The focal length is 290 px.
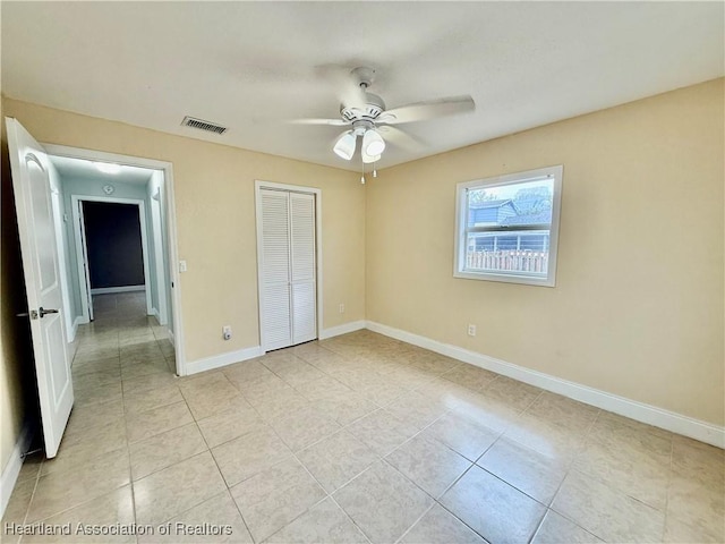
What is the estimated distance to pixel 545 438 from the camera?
6.70 ft

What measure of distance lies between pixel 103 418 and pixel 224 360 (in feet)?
3.61

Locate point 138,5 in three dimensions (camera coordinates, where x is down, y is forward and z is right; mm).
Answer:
(-1172, 1280, -983)

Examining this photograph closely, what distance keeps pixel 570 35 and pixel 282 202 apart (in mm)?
2947

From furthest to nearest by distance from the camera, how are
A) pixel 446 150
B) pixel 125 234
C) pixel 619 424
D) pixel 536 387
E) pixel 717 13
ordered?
pixel 125 234, pixel 446 150, pixel 536 387, pixel 619 424, pixel 717 13

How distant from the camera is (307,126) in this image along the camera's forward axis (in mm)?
2566

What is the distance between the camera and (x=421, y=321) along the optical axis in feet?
12.4

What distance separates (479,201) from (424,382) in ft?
6.52

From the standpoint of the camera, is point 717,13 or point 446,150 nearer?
point 717,13

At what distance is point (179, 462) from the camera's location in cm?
182

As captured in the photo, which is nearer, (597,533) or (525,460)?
(597,533)

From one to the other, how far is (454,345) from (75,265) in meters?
6.00

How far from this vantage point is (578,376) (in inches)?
98.9

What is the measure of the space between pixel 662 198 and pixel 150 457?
387 centimetres

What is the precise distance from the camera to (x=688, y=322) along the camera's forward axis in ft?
6.59

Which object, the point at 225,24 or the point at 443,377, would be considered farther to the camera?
the point at 443,377

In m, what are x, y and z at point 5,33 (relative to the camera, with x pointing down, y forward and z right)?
(-1.17, 1.43, -1.75)

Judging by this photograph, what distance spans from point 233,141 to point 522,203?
2948mm

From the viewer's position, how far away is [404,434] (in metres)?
2.09

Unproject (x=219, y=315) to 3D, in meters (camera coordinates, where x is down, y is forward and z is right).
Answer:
(0.48, 3.20, -1.57)

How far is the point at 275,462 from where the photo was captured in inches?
71.7

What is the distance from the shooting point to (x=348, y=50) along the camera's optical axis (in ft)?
5.17

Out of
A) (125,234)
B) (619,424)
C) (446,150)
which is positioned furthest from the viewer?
(125,234)
